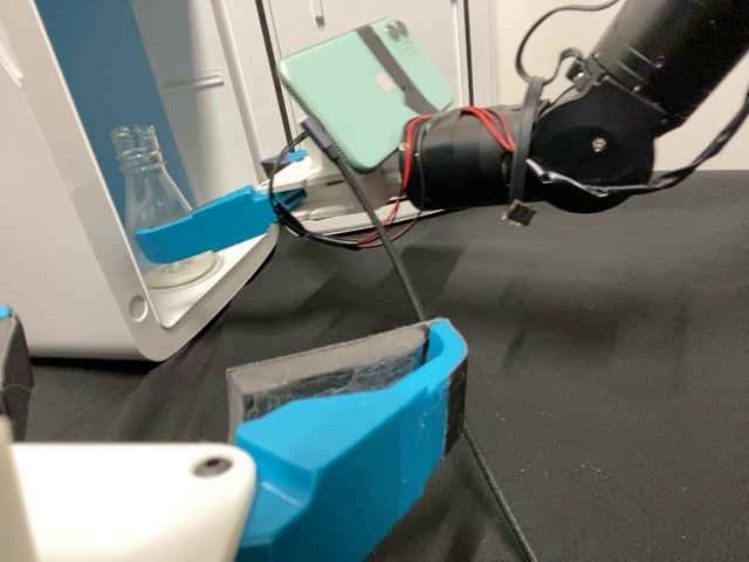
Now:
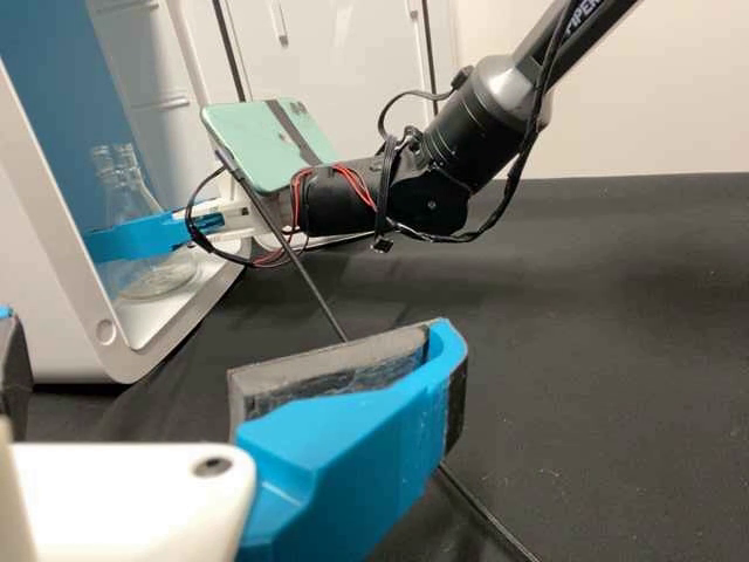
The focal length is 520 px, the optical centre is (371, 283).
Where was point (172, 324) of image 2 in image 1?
[202, 305]
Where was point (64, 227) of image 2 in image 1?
[101, 201]
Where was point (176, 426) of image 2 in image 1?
[205, 406]
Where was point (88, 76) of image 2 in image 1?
[124, 53]
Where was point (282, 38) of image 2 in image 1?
[319, 18]
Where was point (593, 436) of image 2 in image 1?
[639, 431]
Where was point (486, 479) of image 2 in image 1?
[525, 471]
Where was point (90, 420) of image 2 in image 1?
[120, 397]
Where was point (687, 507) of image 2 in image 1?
[741, 508]
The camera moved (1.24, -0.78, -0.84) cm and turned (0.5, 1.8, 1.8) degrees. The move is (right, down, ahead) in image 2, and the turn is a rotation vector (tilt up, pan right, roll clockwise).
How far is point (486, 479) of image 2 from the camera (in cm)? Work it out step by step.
In image 1: (525, 471)
Lens distortion: small
With the camera's turn undone = (525, 471) rotated by (-0.5, -1.8, -1.8) degrees = (514, 470)
Disparity in x = 514 - 486 = 28 px
Pixels from centre = 514 - 371 = 143 px
Depth = (focal length * move right - pixels from centre * move ahead) / disparity = (520 * 1.24 - 143 * (-0.84)) / 28 = (644.8 - (-120.12)) / 28 = 764.92 / 28 = 27.3 cm
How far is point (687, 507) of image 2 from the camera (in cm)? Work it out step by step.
In image 1: (741, 508)
Lens distortion: too large to triangulate
Depth by eye ≈ 25.2 cm
